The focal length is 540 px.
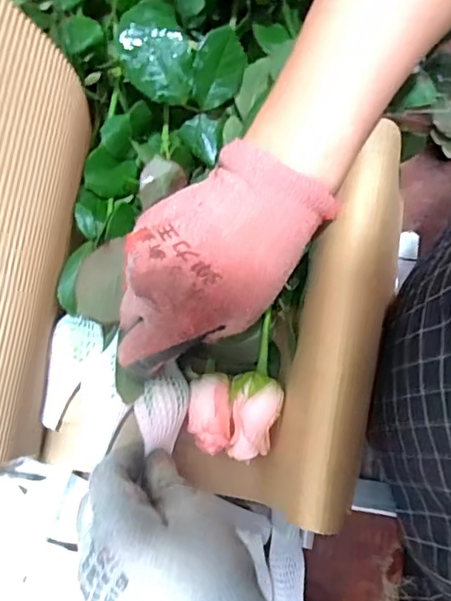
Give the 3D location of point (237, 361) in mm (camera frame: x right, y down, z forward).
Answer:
(6, 39, 334)

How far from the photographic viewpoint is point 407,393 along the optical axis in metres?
0.28

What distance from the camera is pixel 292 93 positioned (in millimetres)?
266

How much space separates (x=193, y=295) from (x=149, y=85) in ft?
0.50

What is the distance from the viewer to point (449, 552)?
0.26m

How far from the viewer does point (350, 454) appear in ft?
0.88

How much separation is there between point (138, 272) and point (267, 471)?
0.14 m

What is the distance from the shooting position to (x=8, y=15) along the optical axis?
0.25 metres

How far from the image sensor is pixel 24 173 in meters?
0.28

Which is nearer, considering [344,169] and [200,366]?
[344,169]

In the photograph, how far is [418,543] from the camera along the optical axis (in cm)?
29.3

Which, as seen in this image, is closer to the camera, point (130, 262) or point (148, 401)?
point (130, 262)

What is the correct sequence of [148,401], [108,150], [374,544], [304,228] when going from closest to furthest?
1. [304,228]
2. [148,401]
3. [108,150]
4. [374,544]

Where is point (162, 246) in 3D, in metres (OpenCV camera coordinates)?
(-0.031, -0.026, 0.263)

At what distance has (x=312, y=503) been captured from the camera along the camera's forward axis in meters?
0.26

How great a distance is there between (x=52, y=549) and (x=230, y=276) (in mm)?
256

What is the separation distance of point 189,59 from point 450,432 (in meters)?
0.25

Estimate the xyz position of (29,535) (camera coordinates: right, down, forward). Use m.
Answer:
(-0.144, 0.172, 0.370)

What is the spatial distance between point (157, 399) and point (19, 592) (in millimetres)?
194

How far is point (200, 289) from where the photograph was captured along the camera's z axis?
0.26m

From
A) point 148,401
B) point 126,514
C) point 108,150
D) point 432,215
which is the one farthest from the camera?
point 432,215

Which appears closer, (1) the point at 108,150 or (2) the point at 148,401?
(2) the point at 148,401

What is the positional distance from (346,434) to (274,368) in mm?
75
